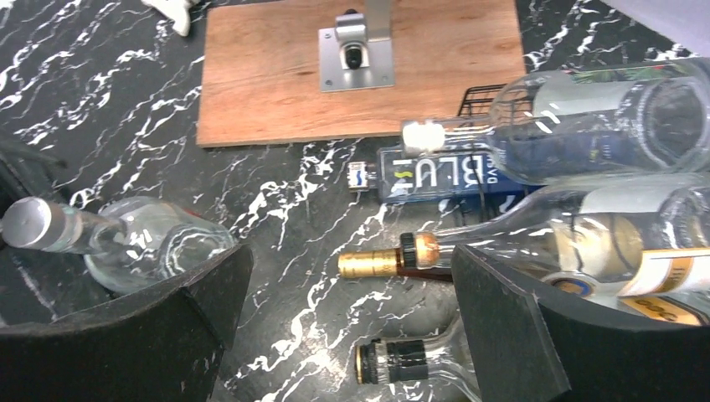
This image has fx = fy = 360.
Comparing the spot at pixel 459,240 and the spot at pixel 26,57, the smaller distance from the camera belongs to the spot at pixel 459,240.
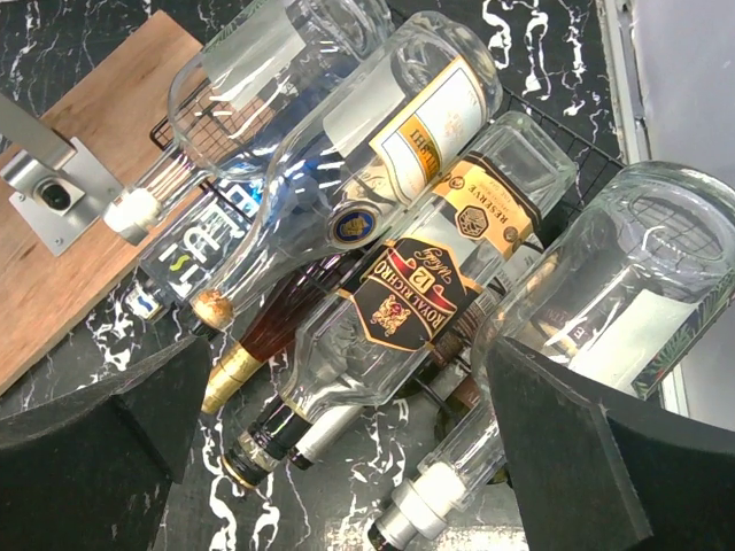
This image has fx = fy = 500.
Comparing the spot at pixel 287,416 and the spot at pixel 139,158, the smaller distance from the camera belongs to the spot at pixel 287,416.
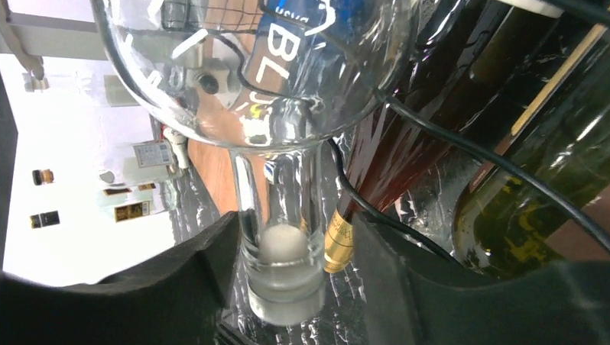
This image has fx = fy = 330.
Comparing the spot at pixel 472,80 and the spot at pixel 111,19, the smaller distance from the camera belongs to the spot at pixel 111,19.
